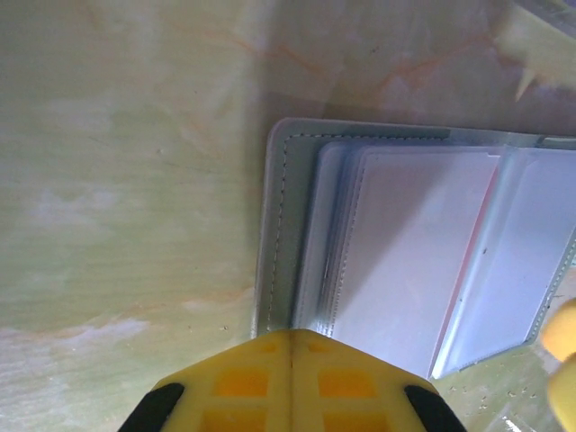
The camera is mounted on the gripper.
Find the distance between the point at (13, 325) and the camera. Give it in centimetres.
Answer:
around 7.1 centimetres
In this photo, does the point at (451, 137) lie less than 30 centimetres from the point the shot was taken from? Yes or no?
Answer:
yes
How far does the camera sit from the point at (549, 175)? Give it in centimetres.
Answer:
around 12.7 centimetres
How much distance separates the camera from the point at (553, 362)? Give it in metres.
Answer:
around 0.226 metres
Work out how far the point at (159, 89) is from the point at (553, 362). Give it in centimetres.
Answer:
around 27.9 centimetres
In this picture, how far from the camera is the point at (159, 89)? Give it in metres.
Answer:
around 0.068 metres
